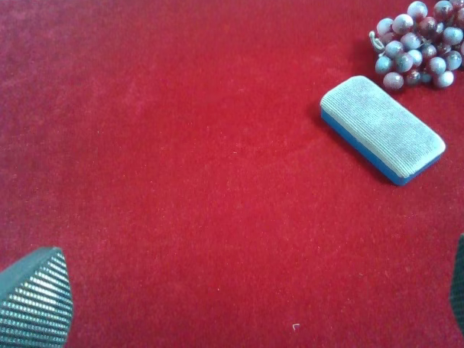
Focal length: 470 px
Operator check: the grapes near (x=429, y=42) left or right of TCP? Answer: From what I can see, right.
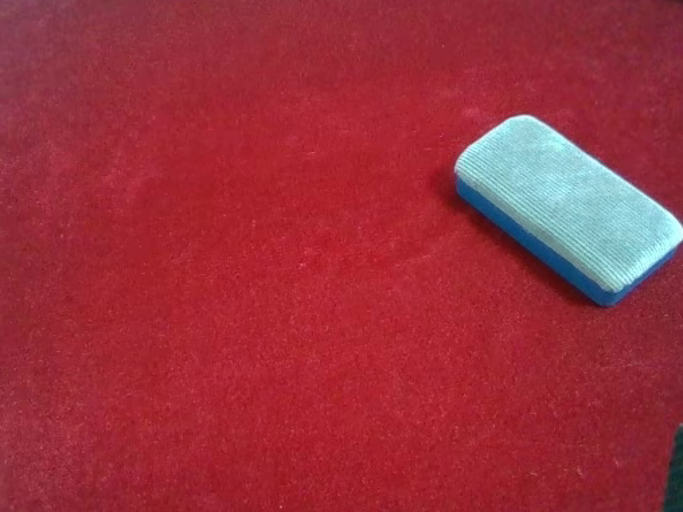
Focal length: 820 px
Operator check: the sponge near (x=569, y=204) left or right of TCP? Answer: From what I can see, right.
